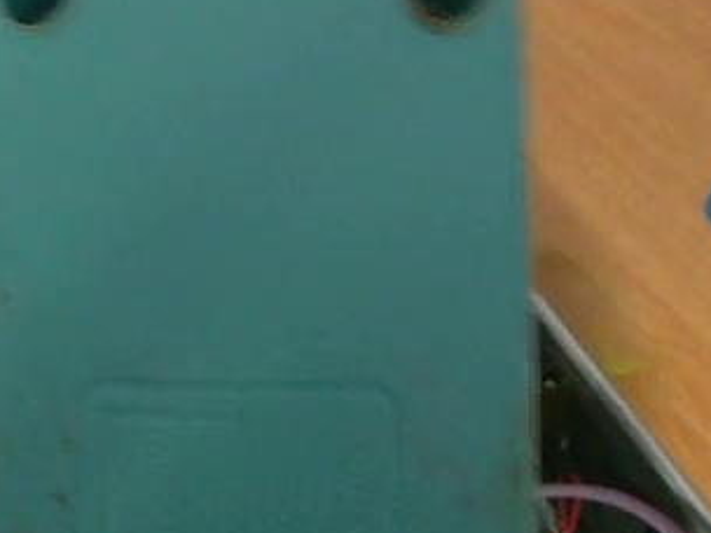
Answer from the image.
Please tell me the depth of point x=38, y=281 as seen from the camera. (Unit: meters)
Point x=38, y=281 sits about 0.081 meters away.
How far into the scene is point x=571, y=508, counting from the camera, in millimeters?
It's about 485 millimeters away.
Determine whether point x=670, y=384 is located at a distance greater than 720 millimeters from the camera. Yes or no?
No
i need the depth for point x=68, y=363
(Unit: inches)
Looks like 3.2 inches.
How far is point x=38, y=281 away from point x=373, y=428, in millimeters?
33 millimeters
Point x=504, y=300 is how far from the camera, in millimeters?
I'd estimate 85 millimeters.
